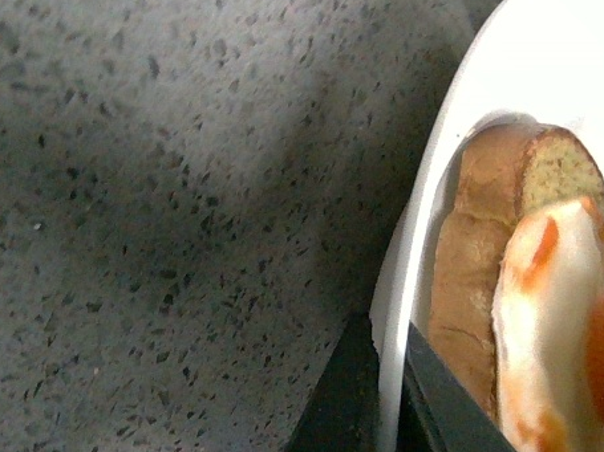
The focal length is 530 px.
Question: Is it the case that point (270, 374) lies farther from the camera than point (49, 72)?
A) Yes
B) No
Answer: A

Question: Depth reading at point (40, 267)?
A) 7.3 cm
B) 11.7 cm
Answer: A

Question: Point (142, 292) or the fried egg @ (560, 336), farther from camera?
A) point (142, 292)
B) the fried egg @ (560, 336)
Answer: B

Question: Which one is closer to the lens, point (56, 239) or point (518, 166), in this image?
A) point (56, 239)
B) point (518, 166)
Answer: A

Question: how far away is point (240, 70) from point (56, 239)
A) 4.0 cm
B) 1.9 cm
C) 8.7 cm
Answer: A

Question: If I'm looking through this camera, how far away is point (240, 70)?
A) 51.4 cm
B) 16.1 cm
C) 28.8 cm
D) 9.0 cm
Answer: D

